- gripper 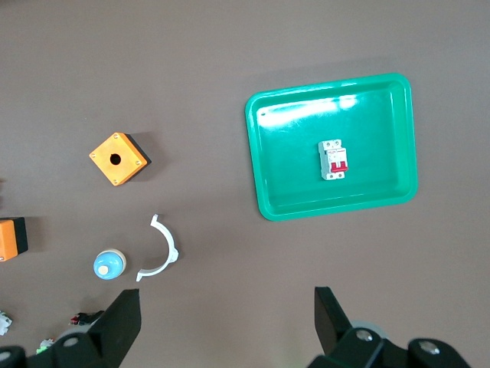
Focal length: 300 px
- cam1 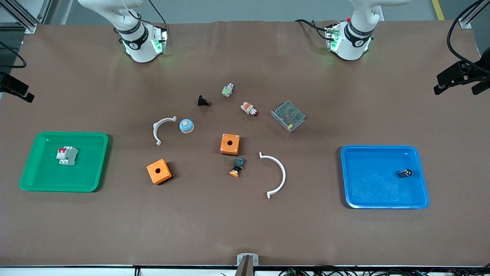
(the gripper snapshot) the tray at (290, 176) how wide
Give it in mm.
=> 332
